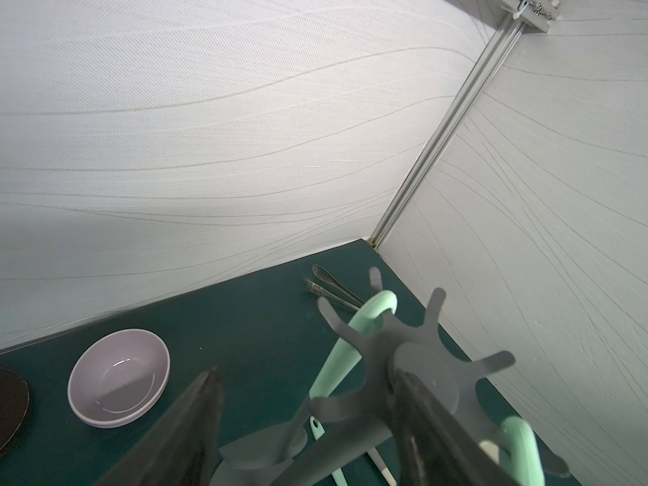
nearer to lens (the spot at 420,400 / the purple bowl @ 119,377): The spot at 420,400
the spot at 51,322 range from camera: 15.6 inches
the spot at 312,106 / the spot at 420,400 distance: 15.9 inches
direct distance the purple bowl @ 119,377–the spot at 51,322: 5.6 inches
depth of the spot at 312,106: 16.0 inches
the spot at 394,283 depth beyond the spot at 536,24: 10.9 inches
